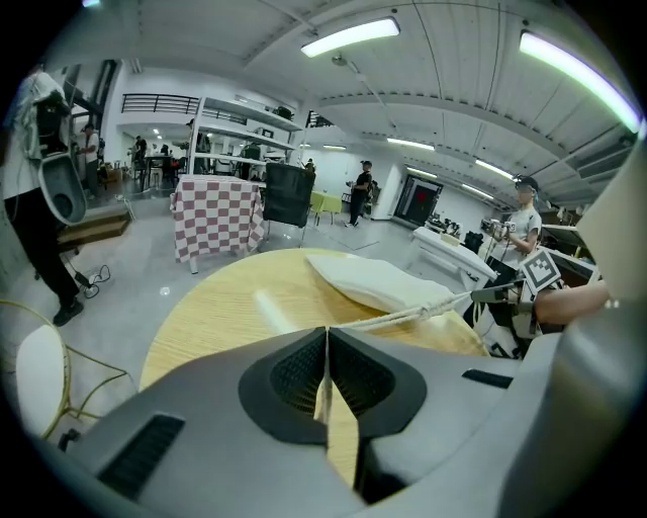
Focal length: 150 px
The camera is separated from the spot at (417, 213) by 5.3 metres.
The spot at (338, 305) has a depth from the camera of 0.3 metres.
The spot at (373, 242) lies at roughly 3.2 metres from the camera.
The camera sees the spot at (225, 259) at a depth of 1.4 metres.
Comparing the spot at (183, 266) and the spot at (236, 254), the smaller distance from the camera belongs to the spot at (183, 266).
